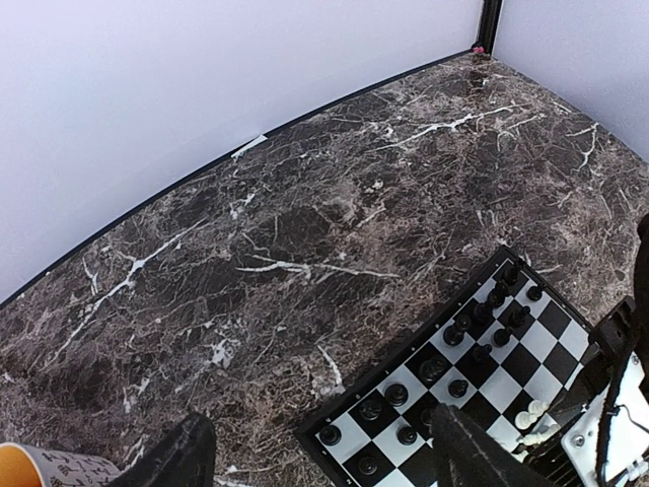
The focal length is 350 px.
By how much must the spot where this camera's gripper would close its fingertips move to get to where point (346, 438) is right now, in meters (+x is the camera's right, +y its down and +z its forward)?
(0.022, 0.103, 0.160)

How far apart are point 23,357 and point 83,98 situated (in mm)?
335

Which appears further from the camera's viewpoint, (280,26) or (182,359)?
(280,26)

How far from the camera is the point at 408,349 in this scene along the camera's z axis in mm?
288

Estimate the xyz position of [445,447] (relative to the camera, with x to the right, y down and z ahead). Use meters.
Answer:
(0.034, 0.053, 0.077)

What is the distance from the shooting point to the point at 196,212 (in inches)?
16.60

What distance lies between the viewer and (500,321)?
0.952 ft

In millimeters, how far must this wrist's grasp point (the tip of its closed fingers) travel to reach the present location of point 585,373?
180

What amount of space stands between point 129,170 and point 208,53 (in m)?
0.19

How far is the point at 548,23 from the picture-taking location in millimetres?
496

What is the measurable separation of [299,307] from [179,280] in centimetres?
14.1

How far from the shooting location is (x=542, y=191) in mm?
389

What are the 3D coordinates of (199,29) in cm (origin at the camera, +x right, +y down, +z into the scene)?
(-14.0, -25.8, 34.9)

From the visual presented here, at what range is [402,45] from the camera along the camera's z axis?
0.55m

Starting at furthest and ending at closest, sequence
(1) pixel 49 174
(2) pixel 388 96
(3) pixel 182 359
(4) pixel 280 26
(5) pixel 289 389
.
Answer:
(2) pixel 388 96, (4) pixel 280 26, (1) pixel 49 174, (3) pixel 182 359, (5) pixel 289 389

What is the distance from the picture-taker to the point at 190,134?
442mm

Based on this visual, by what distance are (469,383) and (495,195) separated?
23.9cm

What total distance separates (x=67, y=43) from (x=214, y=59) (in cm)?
18.7

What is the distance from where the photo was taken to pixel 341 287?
34.6cm

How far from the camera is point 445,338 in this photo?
0.28 m

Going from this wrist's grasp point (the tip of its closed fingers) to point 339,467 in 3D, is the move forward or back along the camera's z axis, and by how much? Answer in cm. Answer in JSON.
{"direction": "forward", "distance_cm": 14.7}

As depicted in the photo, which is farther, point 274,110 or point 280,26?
point 274,110

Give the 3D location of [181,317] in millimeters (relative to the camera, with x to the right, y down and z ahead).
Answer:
(-142, 76, 344)

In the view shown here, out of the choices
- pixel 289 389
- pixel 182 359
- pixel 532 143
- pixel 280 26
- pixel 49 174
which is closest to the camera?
pixel 289 389

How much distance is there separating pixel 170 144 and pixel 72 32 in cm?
20.6

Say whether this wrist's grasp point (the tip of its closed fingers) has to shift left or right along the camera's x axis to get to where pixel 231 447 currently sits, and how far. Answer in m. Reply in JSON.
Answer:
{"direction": "left", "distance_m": 0.077}

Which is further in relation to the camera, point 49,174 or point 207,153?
point 207,153
